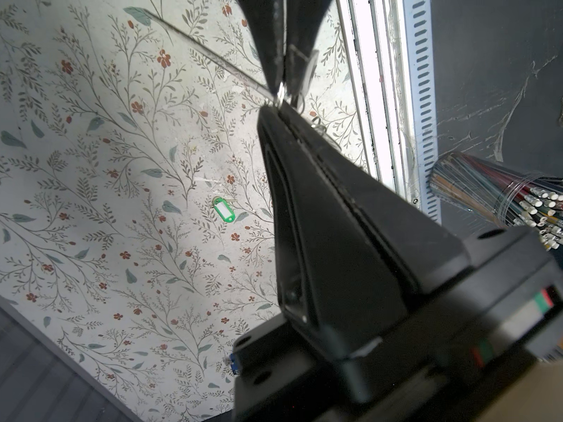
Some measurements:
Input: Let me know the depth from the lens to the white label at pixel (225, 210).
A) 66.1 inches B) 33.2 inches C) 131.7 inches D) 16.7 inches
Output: D
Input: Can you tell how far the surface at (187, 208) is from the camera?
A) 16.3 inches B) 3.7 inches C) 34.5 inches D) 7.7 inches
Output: A
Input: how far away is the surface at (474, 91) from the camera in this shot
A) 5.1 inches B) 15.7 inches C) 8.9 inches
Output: B
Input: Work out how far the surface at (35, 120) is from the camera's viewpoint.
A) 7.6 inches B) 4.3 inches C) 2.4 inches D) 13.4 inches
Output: D
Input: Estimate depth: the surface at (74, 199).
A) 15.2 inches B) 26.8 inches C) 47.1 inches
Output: A
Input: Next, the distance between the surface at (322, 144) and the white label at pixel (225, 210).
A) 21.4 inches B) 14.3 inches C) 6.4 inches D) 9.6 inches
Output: B
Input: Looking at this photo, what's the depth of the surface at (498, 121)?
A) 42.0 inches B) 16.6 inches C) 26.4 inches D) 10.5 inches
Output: B
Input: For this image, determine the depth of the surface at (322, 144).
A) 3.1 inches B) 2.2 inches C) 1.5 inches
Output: A
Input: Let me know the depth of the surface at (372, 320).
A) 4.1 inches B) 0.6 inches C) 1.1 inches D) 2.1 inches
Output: D
